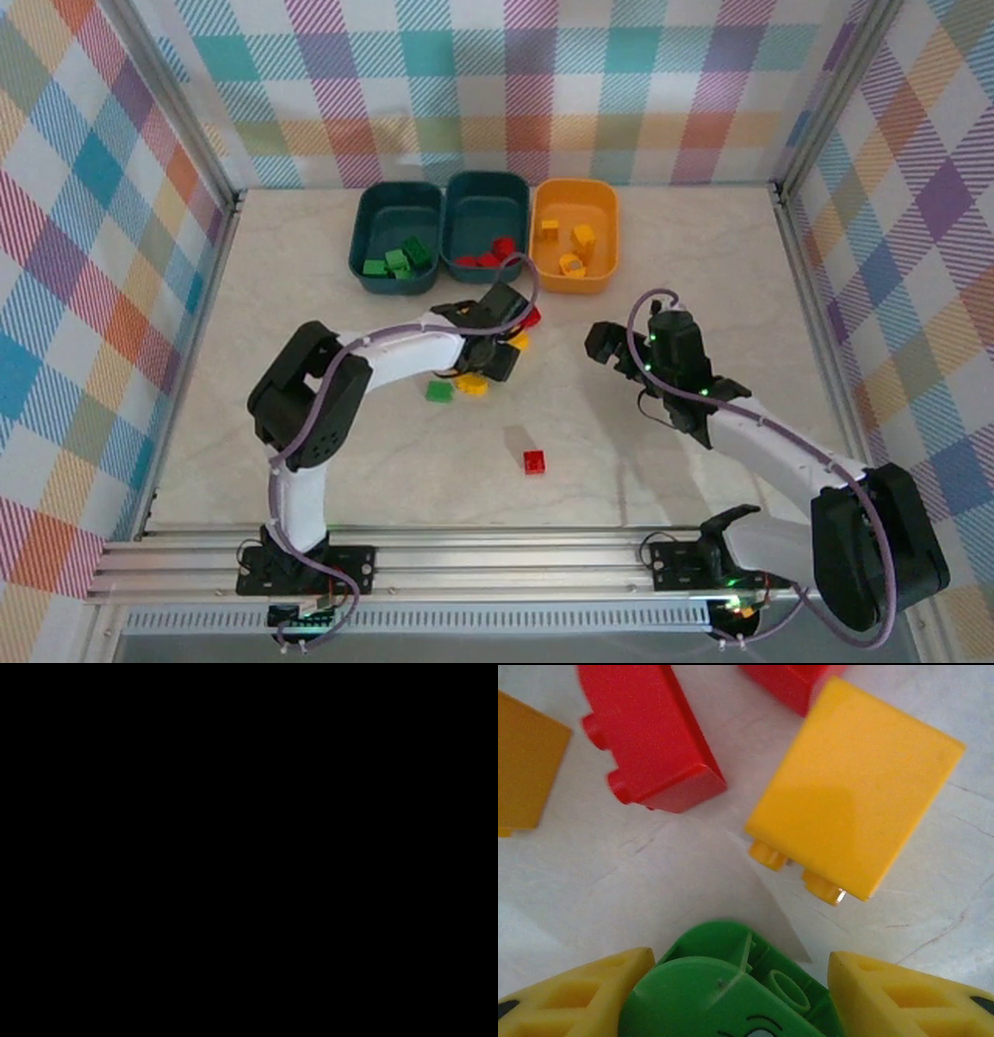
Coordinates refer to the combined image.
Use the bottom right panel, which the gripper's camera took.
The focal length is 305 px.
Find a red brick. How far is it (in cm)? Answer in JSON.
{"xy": [654, 735], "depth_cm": 6.8}
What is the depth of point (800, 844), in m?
0.07
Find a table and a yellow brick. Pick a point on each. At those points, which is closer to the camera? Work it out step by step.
Table: pixel (654, 875), depth: about 10.3 cm
Yellow brick: pixel (854, 790), depth: about 6.4 cm
Compare the depths: 6.4 < 10.3
Answer: yellow brick
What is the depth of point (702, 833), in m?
0.10
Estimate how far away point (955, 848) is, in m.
0.09
